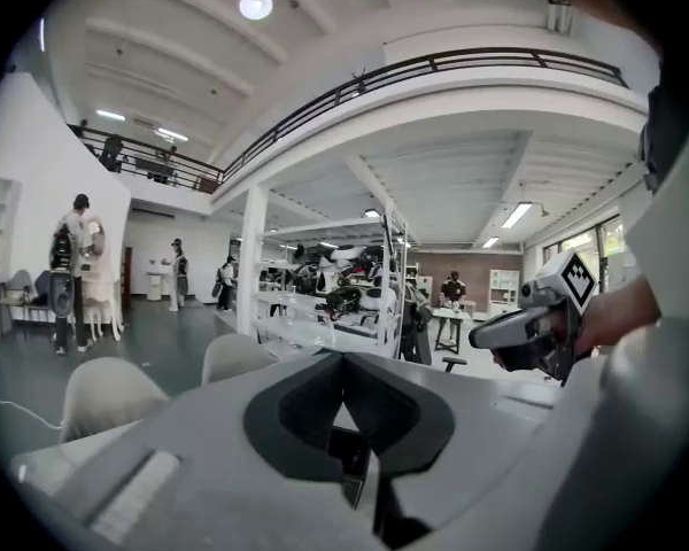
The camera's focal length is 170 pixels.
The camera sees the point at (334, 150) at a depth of 159.5 centimetres.
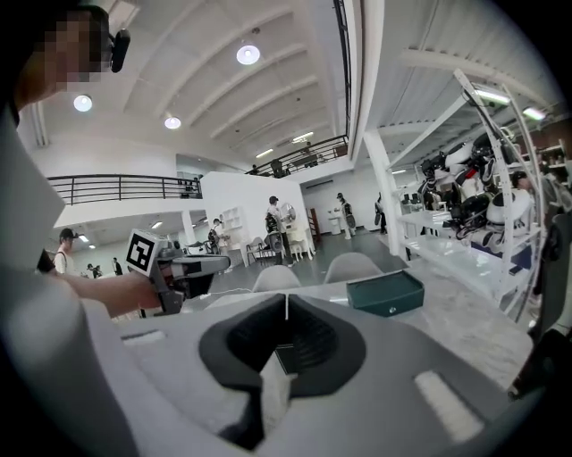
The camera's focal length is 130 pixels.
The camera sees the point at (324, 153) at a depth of 490.2 centimetres.
